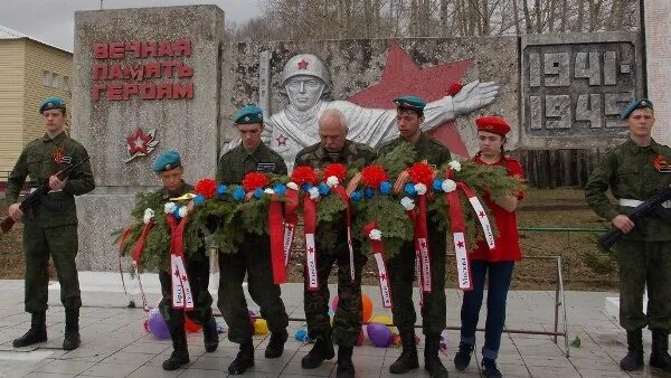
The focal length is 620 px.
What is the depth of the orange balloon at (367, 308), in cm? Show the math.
Endpoints: (366, 294), (367, 322)
True span ≈ 24.4 cm
Apparent span = sqrt((367 - 366)^2 + (322 - 294)^2) = 28 px
Distance = focal length * true span / apparent span = 620 * 24.4 / 28 = 540.3 cm
